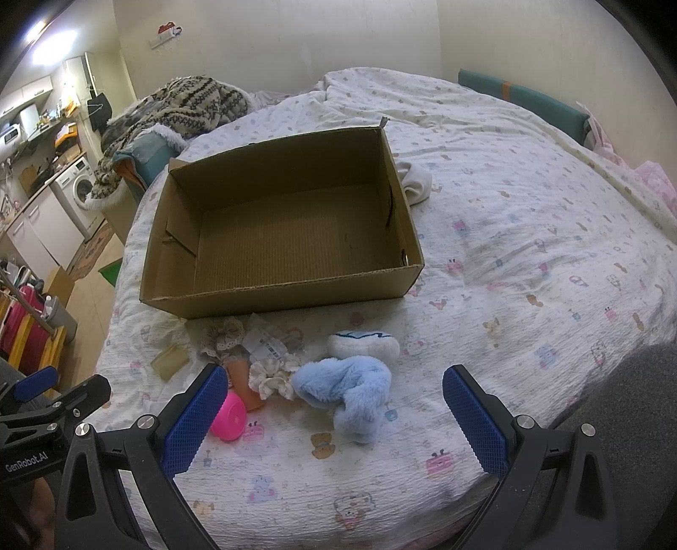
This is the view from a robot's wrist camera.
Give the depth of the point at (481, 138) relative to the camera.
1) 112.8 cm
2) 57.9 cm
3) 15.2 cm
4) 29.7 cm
2
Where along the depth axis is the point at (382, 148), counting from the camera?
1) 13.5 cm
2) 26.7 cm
2
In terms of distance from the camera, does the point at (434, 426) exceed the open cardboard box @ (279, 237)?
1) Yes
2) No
2
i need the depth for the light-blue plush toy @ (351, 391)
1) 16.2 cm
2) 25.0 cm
1
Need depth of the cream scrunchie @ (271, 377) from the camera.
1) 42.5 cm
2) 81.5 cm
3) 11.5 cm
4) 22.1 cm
4
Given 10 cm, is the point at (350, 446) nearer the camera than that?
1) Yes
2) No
2
